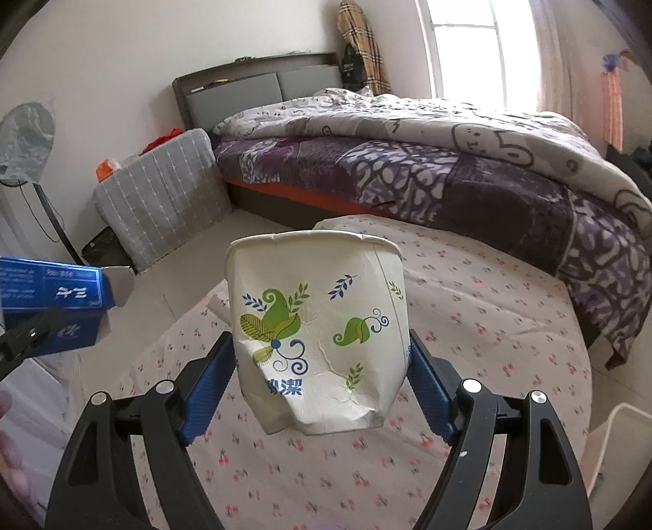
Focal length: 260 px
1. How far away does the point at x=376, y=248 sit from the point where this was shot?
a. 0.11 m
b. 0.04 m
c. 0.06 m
a
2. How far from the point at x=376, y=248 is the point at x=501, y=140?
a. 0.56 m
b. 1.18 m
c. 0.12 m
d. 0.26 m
a
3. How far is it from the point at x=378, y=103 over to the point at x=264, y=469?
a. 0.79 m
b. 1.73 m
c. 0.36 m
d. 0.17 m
b
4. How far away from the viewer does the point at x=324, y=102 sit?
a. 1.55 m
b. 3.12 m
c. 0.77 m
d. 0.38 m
a
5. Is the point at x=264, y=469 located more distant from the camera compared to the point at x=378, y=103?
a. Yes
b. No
b
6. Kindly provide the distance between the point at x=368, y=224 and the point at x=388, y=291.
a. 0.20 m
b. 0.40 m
b
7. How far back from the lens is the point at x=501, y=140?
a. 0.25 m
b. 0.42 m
b
